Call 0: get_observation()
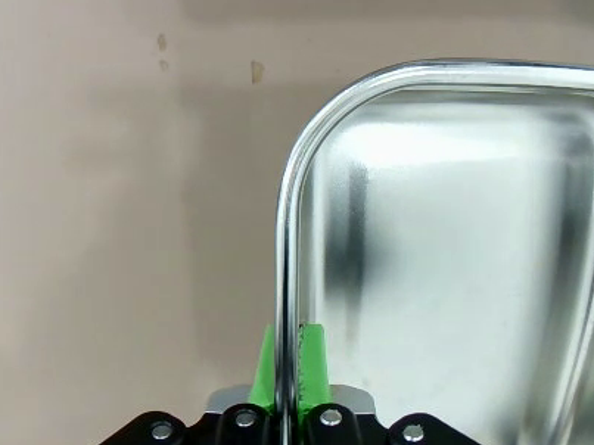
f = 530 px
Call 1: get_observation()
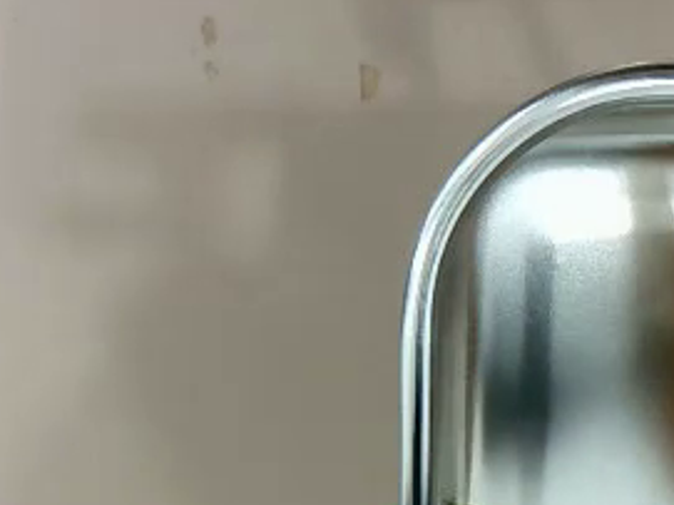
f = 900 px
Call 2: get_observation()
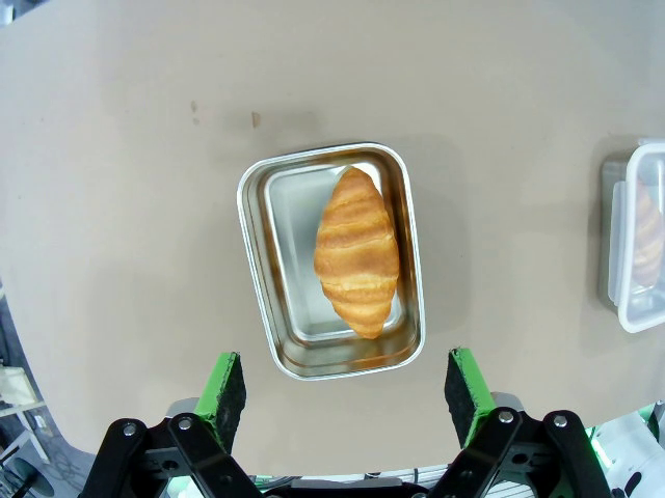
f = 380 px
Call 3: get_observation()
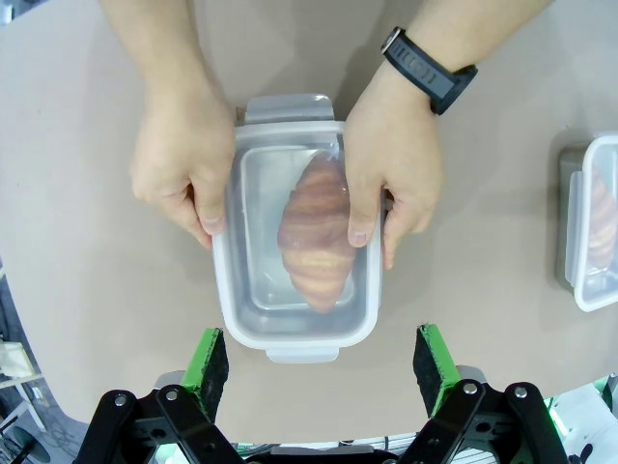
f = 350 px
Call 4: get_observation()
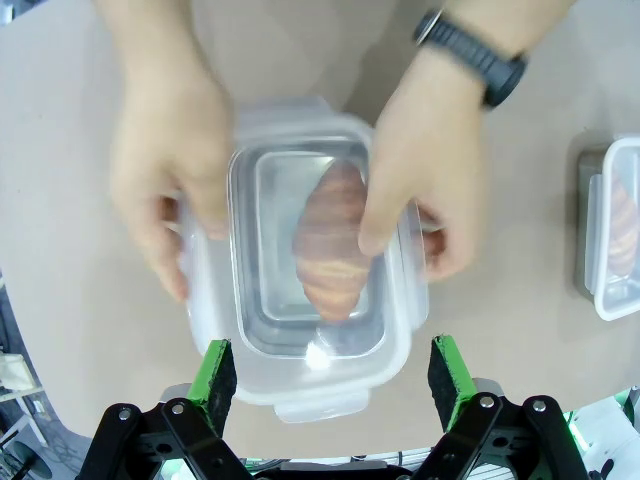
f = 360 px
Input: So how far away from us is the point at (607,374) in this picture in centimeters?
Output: About 38.4cm.
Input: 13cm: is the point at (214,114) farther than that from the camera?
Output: Yes.
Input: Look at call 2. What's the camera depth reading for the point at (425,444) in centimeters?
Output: About 39.8cm.
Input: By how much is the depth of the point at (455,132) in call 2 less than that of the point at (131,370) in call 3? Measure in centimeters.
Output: 8.2cm.
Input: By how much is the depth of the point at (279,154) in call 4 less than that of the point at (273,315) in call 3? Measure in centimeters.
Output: 5.1cm.
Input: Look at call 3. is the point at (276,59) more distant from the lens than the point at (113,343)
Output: No.
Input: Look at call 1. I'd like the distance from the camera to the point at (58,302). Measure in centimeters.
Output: About 31.7cm.
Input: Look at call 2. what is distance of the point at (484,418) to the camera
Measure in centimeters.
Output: About 9.4cm.
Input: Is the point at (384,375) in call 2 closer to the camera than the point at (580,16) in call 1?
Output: No.
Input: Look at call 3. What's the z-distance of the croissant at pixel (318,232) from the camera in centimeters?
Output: About 28.2cm.
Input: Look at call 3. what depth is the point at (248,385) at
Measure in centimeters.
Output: About 38.6cm.
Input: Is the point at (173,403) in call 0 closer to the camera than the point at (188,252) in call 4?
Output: No.
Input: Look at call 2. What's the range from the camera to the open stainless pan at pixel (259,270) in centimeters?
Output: About 30.9cm.
